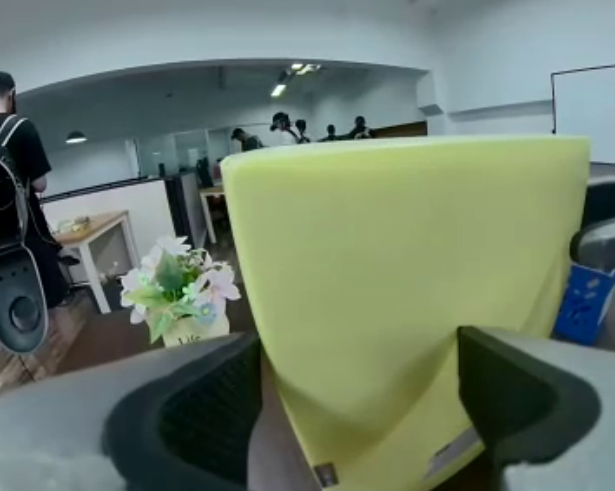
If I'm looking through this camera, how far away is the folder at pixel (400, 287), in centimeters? 9.6
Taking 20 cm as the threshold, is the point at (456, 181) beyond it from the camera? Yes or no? No
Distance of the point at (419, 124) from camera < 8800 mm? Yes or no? Yes
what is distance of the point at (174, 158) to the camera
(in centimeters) 524.7
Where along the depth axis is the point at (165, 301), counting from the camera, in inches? 16.3
